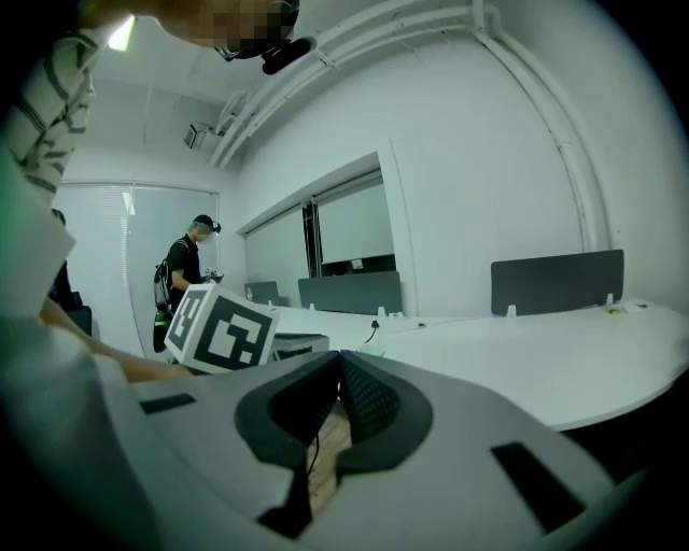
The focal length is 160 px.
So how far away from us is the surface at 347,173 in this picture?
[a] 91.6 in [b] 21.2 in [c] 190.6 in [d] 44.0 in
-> d
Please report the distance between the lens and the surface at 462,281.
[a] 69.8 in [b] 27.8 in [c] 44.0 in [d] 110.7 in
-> b
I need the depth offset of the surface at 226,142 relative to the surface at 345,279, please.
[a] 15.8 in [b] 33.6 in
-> a
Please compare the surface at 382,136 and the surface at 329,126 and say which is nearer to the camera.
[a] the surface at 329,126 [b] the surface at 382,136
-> b
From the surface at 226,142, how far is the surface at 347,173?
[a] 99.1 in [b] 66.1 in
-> b
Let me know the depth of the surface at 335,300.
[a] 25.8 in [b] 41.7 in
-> b
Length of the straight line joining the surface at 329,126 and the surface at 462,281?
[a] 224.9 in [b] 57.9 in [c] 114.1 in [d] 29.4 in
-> b
